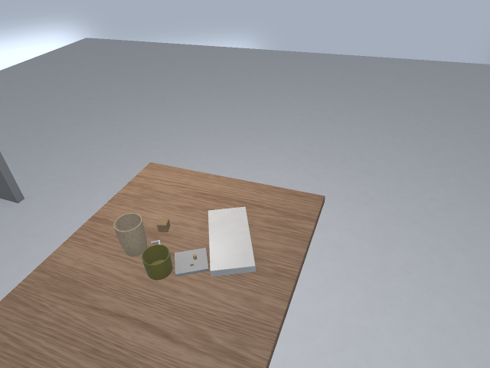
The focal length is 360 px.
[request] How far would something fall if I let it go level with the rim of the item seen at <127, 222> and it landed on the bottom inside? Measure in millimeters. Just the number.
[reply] 106
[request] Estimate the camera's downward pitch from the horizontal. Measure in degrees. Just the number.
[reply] 36
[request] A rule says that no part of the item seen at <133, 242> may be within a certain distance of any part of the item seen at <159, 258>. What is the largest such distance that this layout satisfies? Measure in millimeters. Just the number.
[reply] 46
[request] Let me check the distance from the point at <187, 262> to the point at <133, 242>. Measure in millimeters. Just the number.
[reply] 165
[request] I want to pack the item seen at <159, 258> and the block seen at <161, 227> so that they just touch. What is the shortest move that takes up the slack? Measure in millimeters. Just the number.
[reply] 115
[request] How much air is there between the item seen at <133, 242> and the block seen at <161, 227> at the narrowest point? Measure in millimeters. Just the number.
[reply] 50
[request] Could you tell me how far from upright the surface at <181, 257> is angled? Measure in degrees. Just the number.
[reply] 90
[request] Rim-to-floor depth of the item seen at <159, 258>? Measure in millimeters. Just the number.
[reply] 59
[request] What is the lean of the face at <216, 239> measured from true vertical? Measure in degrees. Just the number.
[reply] 90
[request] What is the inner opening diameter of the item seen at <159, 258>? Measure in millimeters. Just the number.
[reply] 72
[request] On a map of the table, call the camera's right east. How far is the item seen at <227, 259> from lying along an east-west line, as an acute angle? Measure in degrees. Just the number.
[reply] 84
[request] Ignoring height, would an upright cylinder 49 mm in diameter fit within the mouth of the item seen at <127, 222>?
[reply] yep
